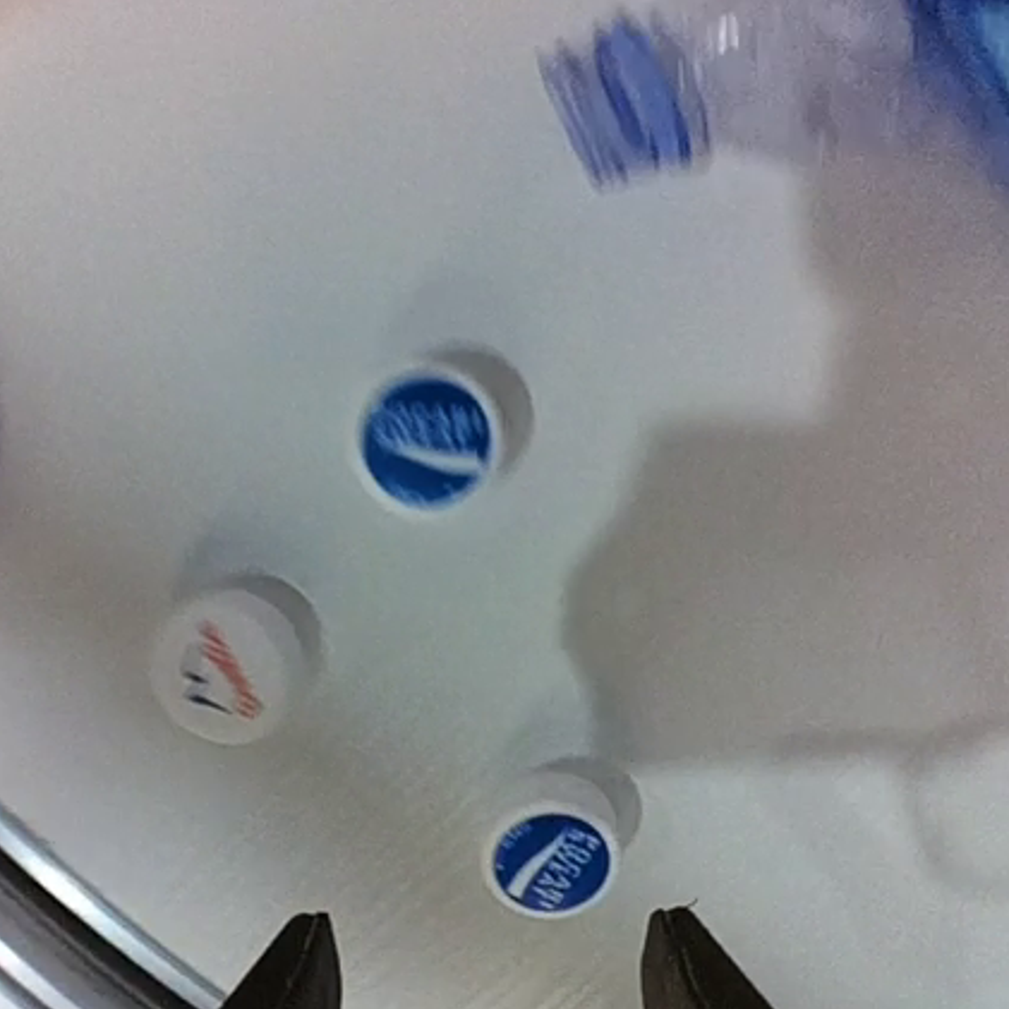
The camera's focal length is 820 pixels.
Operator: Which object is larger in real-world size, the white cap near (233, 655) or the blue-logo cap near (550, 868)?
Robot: the white cap
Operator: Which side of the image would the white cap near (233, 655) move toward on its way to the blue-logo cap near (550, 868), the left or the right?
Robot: right
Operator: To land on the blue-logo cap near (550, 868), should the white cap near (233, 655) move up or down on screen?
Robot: down
